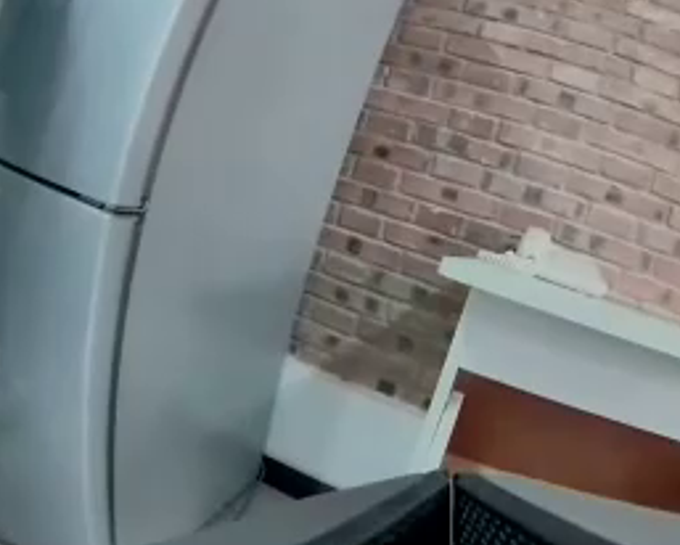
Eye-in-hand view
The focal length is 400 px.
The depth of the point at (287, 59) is 57 centimeters.
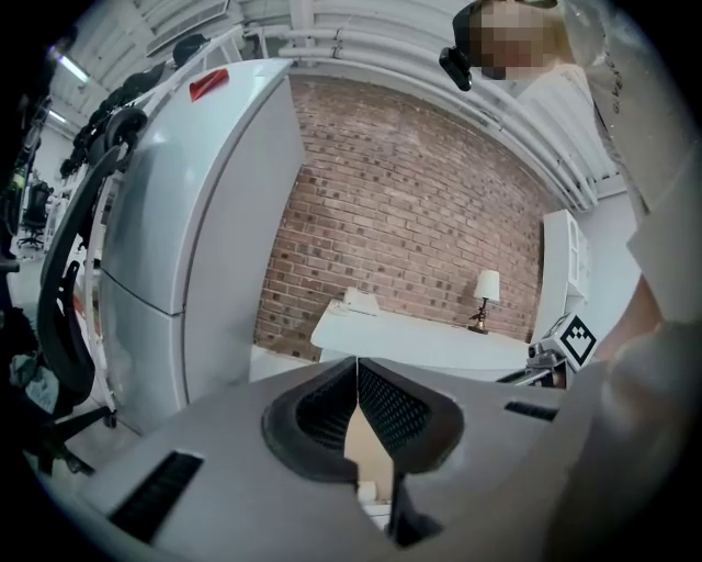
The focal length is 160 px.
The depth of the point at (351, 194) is 89 centimeters.
